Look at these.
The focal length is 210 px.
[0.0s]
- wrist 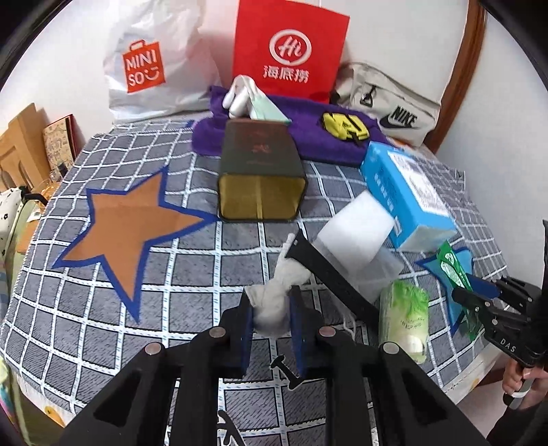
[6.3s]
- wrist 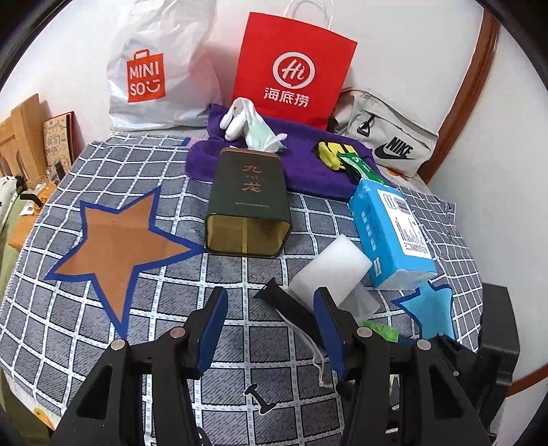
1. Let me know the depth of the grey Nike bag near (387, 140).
Depth: 429mm.
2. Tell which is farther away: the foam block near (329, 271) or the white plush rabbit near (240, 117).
Looks like the white plush rabbit.
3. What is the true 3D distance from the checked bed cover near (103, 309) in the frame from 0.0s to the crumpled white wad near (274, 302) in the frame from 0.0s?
156mm or so.
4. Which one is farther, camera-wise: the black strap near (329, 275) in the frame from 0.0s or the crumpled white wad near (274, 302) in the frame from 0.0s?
The farther one is the black strap.
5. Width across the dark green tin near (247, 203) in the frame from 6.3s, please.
Best guess: 76mm.
